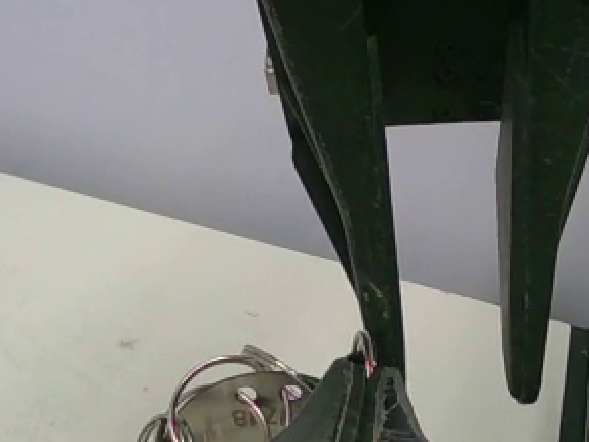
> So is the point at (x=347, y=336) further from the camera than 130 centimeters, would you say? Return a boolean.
false
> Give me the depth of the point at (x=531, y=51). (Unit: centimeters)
Close to 14.1 centimeters.
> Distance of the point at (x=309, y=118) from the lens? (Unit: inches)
The camera is 6.0 inches from the point at (x=309, y=118).
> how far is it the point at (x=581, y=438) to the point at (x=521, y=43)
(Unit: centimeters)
It's about 46.4 centimeters.
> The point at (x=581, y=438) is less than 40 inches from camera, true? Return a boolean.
true
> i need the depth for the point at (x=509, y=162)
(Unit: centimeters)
Somewhere near 15.4 centimeters.
